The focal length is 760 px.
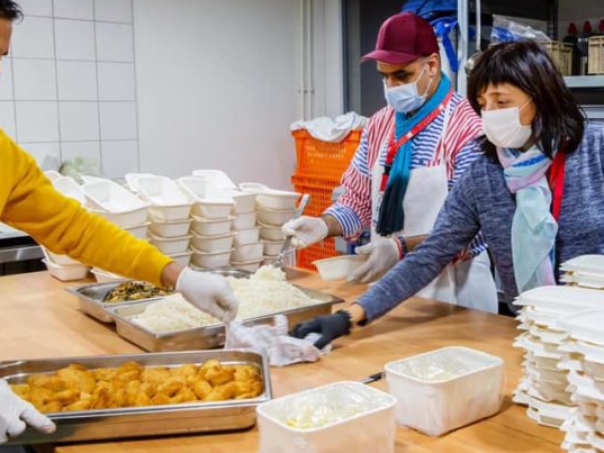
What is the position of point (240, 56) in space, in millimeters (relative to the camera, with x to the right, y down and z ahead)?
(-411, -1139, 5137)

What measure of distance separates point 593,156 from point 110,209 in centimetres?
167

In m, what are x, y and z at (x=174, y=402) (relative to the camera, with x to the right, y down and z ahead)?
(-0.25, 0.35, 1.52)

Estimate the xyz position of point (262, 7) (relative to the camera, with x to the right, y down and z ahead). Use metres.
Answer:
(-0.27, -1.50, 5.22)

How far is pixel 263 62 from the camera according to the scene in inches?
207

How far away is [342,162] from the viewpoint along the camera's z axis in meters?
4.39

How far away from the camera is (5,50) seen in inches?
69.1

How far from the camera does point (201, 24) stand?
16.2 ft

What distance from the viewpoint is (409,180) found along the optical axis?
8.79ft

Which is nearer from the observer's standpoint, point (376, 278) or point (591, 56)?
point (376, 278)

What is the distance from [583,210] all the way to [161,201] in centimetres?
161

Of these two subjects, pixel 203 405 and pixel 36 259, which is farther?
pixel 36 259

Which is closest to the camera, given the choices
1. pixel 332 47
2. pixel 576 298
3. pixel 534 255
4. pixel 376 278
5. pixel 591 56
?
pixel 576 298

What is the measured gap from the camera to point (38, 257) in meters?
3.67

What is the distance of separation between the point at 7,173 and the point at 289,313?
807 mm

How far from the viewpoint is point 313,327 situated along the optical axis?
1936 mm

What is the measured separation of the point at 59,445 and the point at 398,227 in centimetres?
154

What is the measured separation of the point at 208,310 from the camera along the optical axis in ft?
6.49

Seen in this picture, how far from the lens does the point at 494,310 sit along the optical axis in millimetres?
2494

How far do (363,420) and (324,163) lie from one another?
10.9 ft

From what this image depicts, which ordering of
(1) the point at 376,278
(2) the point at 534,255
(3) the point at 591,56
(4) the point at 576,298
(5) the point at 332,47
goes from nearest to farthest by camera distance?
(4) the point at 576,298, (2) the point at 534,255, (1) the point at 376,278, (3) the point at 591,56, (5) the point at 332,47

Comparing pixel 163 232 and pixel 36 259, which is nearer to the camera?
pixel 163 232

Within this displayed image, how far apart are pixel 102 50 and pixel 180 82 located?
0.53m
